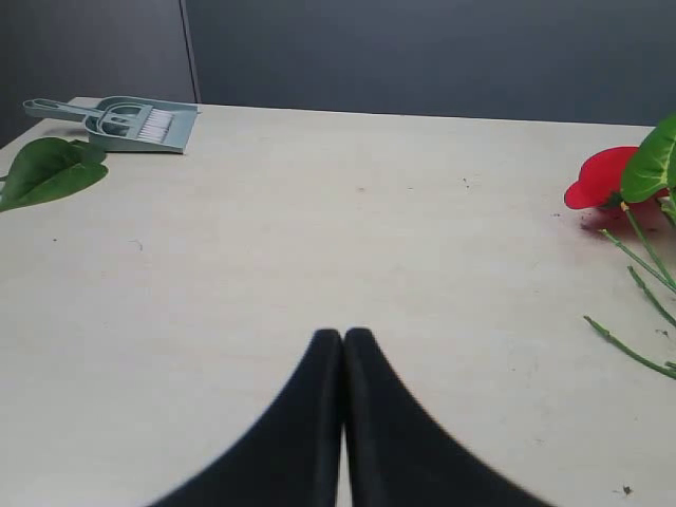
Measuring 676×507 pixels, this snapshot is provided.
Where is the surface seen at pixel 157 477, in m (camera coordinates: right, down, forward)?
(-0.090, 0.125, 0.266)

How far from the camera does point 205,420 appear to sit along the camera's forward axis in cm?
29.3

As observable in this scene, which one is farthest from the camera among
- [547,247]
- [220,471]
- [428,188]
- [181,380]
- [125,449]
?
[428,188]

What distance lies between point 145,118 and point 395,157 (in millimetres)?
299

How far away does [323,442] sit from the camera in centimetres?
7.4

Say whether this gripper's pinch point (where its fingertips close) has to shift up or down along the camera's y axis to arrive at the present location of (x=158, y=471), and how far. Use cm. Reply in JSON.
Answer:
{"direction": "down", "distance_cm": 9.2}

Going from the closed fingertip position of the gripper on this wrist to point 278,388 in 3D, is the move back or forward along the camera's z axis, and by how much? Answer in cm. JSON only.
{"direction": "forward", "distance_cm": 19.2}

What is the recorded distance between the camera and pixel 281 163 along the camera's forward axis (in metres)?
0.547

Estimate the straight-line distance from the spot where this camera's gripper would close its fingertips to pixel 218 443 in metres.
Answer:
0.193

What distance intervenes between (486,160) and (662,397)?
30.7cm

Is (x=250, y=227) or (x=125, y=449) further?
(x=250, y=227)

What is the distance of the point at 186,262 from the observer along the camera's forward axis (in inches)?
16.04

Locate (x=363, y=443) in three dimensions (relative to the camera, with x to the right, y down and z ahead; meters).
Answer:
(0.004, 0.030, 0.074)

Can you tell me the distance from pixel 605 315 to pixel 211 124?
46.6 centimetres

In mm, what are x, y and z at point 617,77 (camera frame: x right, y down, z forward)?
(426, -231, 796)

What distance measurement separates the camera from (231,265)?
1.332ft

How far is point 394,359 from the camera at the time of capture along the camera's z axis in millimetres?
331

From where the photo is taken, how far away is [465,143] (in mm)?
595

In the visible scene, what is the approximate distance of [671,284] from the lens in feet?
1.227

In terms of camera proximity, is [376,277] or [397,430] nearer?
[397,430]

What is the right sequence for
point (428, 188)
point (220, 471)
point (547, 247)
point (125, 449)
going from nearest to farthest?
1. point (220, 471)
2. point (125, 449)
3. point (547, 247)
4. point (428, 188)

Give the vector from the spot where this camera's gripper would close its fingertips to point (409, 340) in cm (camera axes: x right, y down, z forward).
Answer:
(4.7, 4.1, 22.5)

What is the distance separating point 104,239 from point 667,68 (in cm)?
80.4

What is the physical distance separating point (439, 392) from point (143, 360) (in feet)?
0.603

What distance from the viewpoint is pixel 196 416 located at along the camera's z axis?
0.968ft

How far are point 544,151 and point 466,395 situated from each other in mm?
363

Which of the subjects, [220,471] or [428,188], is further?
[428,188]
